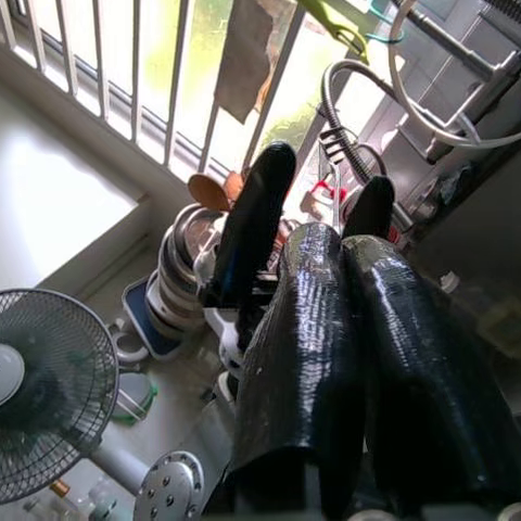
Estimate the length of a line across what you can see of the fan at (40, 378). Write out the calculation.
True span ≈ 34.3 cm
Edges: (32, 290), (51, 482)
Apparent span = sqrt((51 - 32)^2 + (482 - 290)^2) = 193 px
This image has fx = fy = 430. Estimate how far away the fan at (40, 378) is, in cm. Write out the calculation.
Depth = focal length * true span / apparent span = 430 * 34.3 / 193 = 76.4 cm
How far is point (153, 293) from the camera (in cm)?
124.6
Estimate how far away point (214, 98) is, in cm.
89.0
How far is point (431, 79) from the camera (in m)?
0.59
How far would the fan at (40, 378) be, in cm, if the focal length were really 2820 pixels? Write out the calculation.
Depth = focal length * true span / apparent span = 2820 * 34.3 / 193 = 501.2 cm
